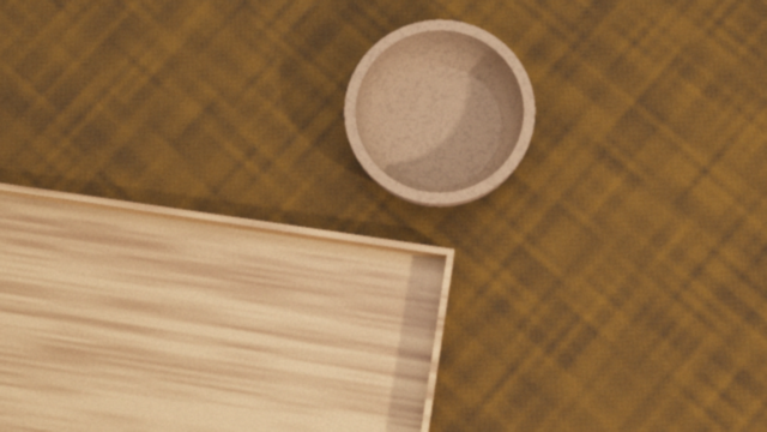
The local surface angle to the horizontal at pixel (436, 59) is 54°.
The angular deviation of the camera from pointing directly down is 11°.
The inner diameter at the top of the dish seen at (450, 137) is 0.059 metres.
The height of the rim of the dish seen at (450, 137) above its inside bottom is 0.020 metres.
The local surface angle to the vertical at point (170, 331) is 90°.
